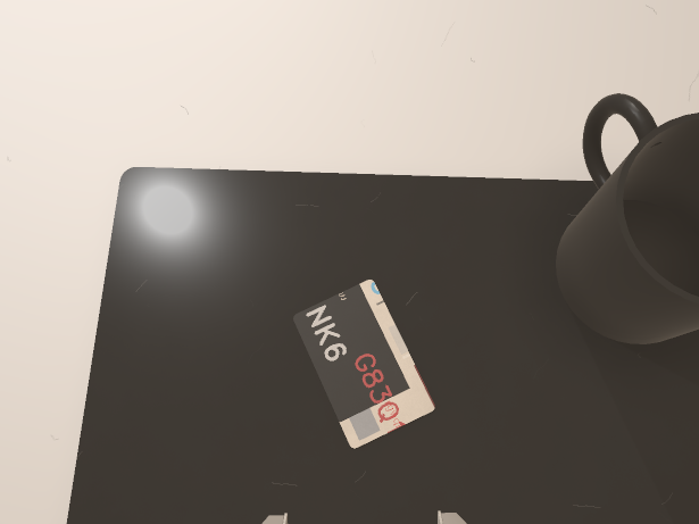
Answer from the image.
The surface at (264, 463) appears at a camera distance of 37.5 cm.
The mug at pixel (691, 224) appears at a camera distance of 38.4 cm.
The card at pixel (363, 364) appears at a camera distance of 38.4 cm.
The surface at (40, 121) appears at a camera distance of 44.3 cm.
The surface at (641, 114) appears at a camera distance of 30.7 cm.
The surface at (290, 58) appears at a camera distance of 44.1 cm.
